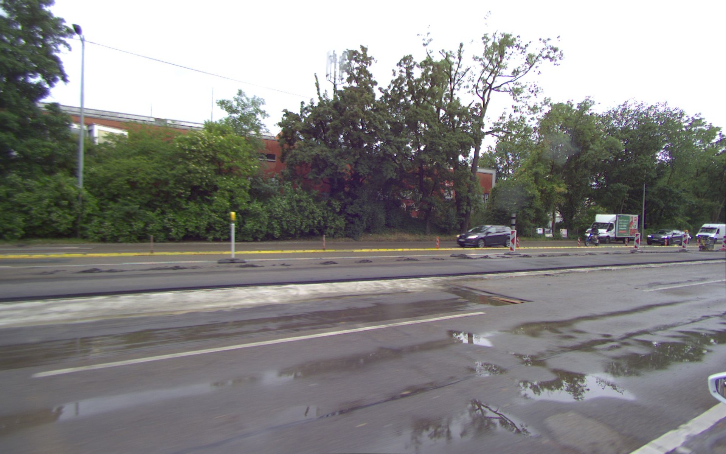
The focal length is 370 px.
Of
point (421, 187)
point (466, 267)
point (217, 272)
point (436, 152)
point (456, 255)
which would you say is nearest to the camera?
point (217, 272)

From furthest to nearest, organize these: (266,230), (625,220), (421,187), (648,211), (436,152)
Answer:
1. (648,211)
2. (625,220)
3. (421,187)
4. (436,152)
5. (266,230)

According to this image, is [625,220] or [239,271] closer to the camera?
[239,271]

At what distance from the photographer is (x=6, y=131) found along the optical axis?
17.0 metres

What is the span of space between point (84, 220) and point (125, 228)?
6.43 feet

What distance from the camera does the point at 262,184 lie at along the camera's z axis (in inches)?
917

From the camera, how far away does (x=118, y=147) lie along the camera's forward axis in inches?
835

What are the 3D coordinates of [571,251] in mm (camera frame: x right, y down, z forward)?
(11384, 1159, 20652)

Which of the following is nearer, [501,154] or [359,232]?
[359,232]

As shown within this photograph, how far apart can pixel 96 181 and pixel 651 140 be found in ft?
171

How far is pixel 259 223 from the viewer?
2263cm

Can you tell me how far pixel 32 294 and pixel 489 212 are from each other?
112ft

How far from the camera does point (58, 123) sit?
18891 mm

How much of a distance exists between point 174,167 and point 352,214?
37.1 ft

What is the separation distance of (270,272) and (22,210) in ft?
51.2

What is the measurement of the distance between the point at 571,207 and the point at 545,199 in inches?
250

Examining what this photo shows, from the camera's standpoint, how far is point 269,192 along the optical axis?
25.1m

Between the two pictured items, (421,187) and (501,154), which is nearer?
(421,187)

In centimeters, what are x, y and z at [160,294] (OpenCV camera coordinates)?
(-393, 118, 711)

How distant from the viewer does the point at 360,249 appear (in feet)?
58.7

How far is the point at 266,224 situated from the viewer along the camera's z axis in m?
23.1

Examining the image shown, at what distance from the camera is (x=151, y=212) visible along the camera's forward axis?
765 inches

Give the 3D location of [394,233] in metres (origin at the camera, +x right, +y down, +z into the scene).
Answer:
(2.14, 0.24, 28.18)
